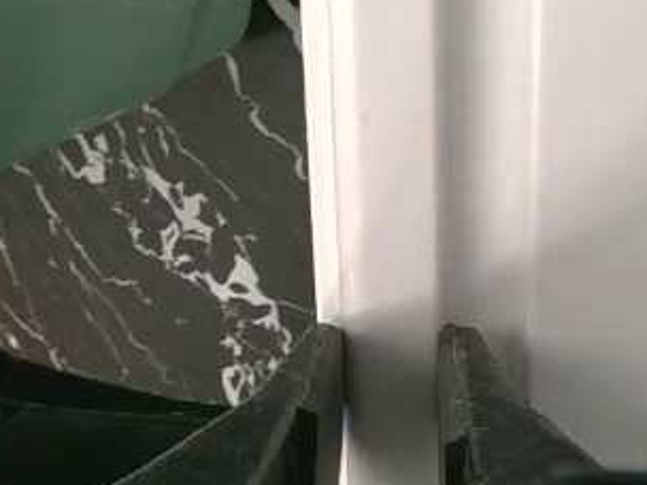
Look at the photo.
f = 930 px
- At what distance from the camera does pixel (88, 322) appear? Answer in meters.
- Approximately 0.441 m.
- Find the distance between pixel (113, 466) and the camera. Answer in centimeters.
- 20.8 cm or so.
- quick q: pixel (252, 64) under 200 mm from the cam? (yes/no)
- no
